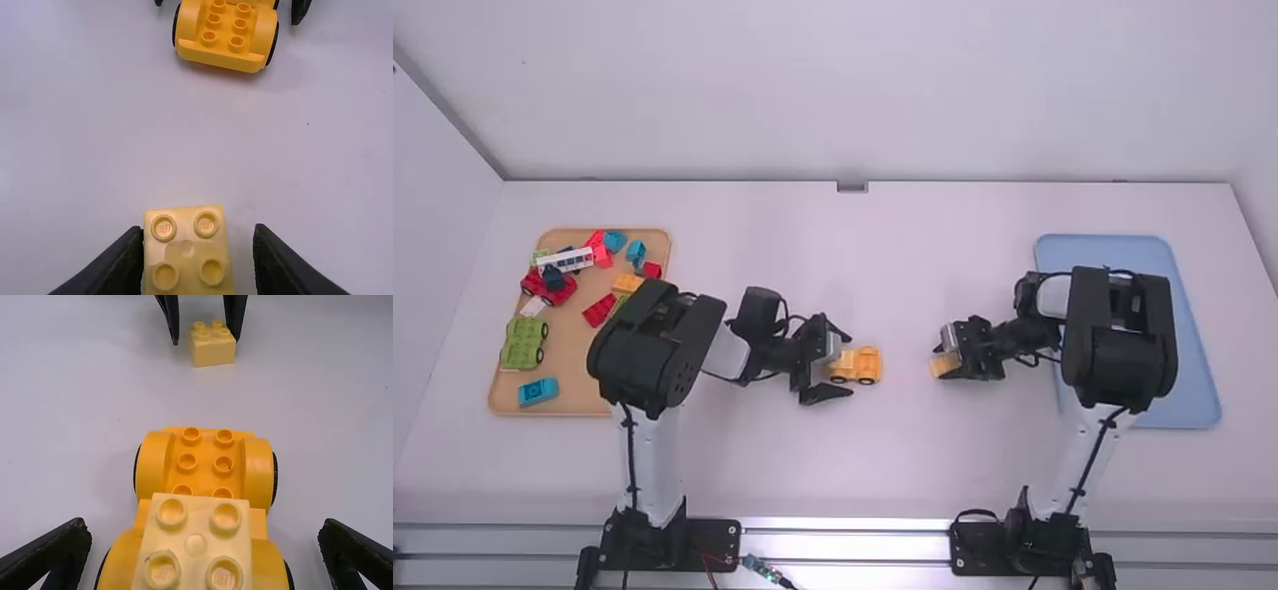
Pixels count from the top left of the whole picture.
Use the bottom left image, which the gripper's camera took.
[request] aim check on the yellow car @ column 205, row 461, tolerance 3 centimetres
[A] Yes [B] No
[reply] [A] Yes
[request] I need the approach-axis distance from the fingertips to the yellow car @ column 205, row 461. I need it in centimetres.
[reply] 2.4 centimetres.
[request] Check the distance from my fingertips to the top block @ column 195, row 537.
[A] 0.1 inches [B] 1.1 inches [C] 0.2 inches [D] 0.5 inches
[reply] [B] 1.1 inches
